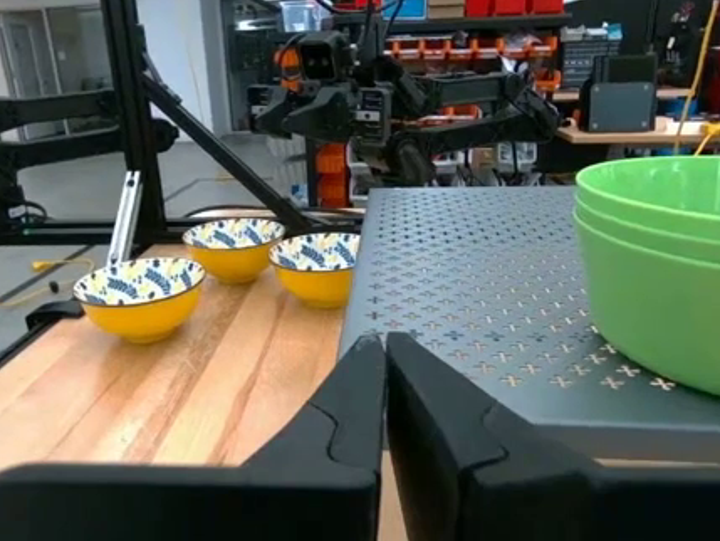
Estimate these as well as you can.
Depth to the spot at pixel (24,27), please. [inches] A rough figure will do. It's about 135 in away.
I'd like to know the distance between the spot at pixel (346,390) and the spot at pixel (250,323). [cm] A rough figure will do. 47 cm or so.
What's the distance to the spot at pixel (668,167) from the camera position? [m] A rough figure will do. Approximately 0.24 m.
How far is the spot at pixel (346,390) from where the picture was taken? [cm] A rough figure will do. Looks like 8 cm.
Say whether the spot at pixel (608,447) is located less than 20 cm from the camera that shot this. yes
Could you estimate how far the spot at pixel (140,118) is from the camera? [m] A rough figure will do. It's 0.70 m away.
